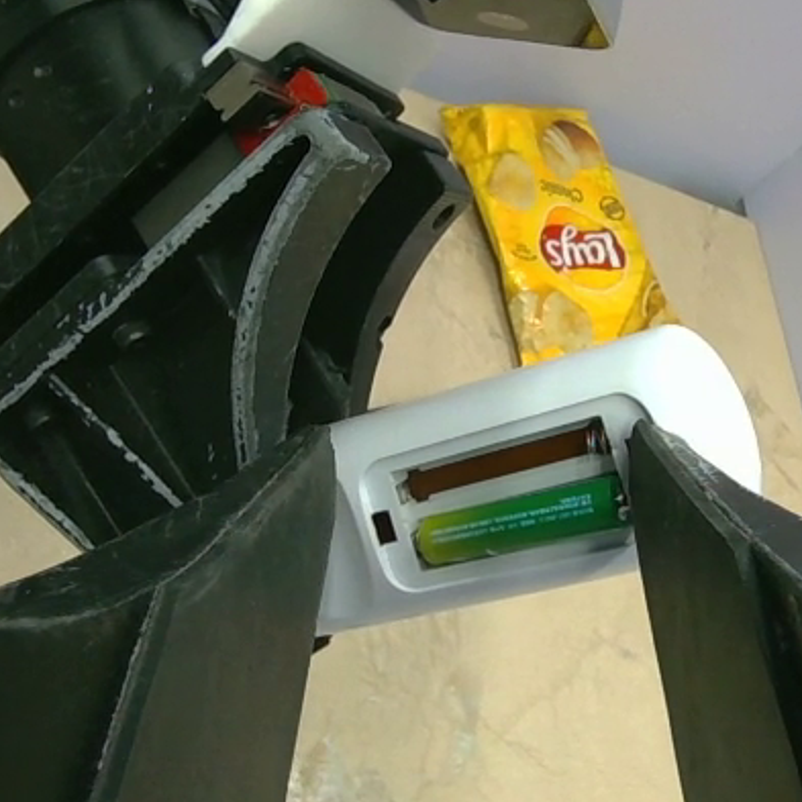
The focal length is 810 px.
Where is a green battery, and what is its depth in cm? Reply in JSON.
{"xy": [584, 507], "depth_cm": 14.8}
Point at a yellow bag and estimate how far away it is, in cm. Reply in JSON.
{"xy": [580, 282], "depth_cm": 61.5}
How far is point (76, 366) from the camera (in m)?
0.156
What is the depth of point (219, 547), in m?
0.087
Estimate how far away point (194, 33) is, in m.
0.172
